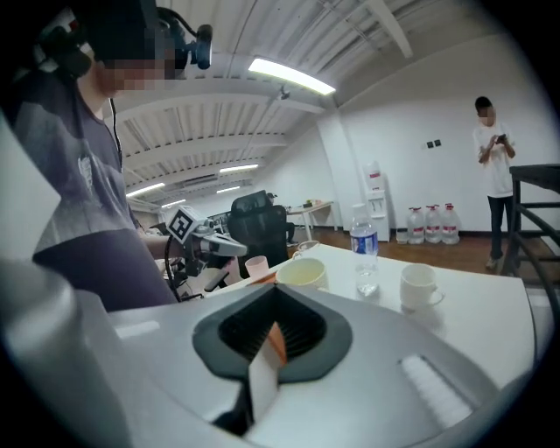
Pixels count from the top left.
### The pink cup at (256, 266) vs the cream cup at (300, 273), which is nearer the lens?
Should be the cream cup.

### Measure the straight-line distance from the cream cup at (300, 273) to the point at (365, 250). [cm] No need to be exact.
16 centimeters

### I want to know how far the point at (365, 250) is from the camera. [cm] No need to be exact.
Roughly 26 centimeters.

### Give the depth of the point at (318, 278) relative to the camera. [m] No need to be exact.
0.17 meters or so.

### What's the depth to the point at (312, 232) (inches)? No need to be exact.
Somewhere near 140 inches.

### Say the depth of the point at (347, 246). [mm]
2149 millimeters from the camera.

